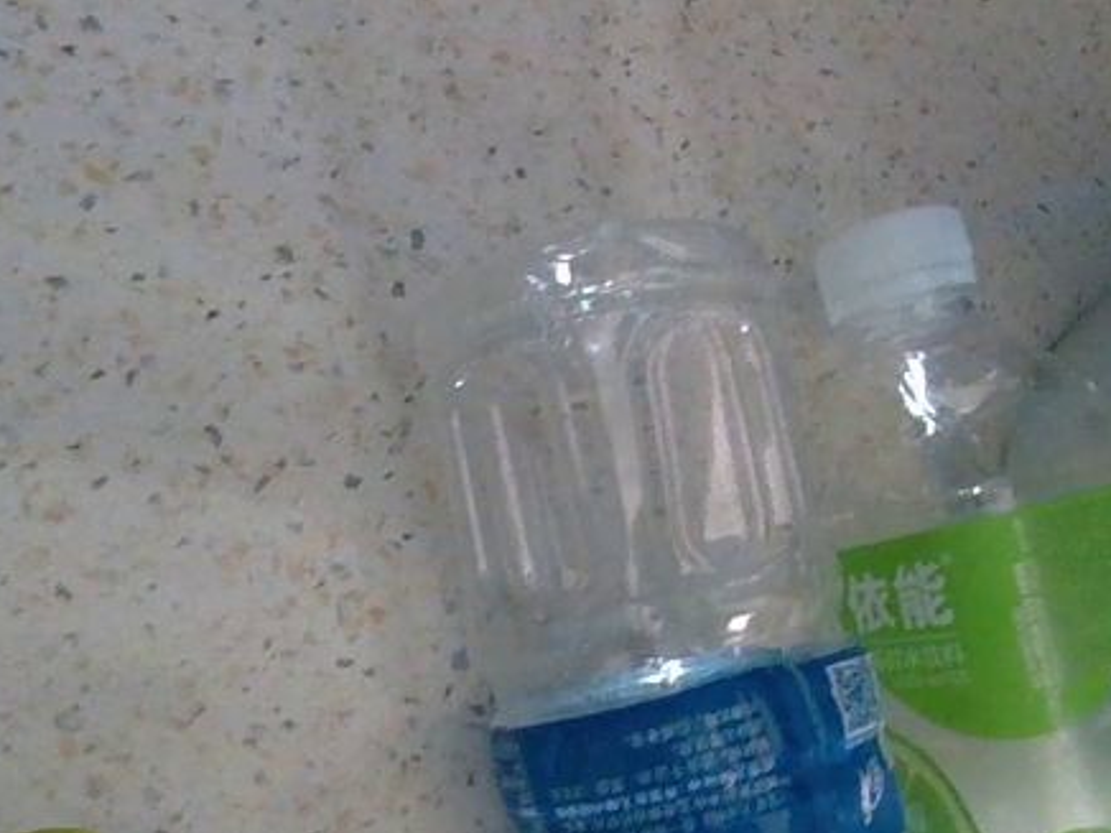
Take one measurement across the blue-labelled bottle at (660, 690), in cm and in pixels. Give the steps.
True size ≈ 6.0 cm
Opposite edges: (495, 721), (863, 653)
Size in the image = sqrt((863 - 495)^2 + (721 - 653)^2) = 374 px
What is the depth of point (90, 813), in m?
0.157
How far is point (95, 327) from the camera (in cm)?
17.0
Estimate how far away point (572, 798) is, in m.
0.148
